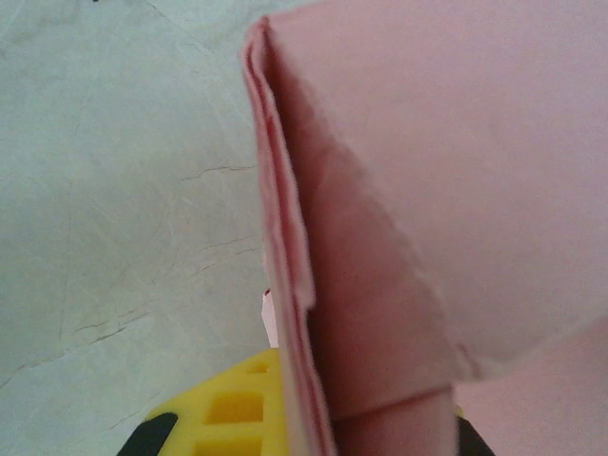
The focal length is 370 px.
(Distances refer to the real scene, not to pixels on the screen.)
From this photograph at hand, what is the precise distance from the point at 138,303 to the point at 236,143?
0.066m

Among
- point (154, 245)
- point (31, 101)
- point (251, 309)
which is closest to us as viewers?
point (31, 101)

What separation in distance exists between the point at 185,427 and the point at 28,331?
68mm

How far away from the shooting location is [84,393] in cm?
10.7

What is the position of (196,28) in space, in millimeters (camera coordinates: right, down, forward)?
(-36, -71, 130)

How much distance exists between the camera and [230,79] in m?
0.139

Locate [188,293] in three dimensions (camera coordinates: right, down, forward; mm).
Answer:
(-38, 22, 128)

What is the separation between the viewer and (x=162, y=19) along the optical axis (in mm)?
123

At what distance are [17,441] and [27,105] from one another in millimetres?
89

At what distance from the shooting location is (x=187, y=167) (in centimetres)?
12.8

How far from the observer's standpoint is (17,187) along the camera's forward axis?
0.321 ft

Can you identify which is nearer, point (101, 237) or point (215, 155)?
point (101, 237)

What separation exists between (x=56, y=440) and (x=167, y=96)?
0.108 meters

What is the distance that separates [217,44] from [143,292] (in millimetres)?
91

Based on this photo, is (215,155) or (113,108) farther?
(215,155)

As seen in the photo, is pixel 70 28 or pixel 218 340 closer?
pixel 70 28

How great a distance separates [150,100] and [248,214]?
5.2 centimetres

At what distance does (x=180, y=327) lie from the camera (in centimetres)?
12.6

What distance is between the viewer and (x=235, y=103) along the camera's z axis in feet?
0.461

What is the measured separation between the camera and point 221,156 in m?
0.137

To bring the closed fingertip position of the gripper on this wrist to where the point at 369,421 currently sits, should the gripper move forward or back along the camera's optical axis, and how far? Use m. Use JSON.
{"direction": "back", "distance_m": 0.034}

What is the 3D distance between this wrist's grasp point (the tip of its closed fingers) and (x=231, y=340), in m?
0.053

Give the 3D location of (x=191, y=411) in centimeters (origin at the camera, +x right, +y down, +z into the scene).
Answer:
(-1.8, 3.1, 6.3)

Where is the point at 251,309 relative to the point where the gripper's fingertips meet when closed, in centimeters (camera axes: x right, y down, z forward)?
(-1.9, -0.4, 5.1)

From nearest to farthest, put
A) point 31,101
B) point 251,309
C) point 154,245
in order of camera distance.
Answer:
point 31,101
point 154,245
point 251,309

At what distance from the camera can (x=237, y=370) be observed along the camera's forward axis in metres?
0.078

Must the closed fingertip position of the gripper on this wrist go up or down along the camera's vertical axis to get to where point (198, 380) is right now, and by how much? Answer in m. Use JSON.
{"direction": "down", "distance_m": 0.018}
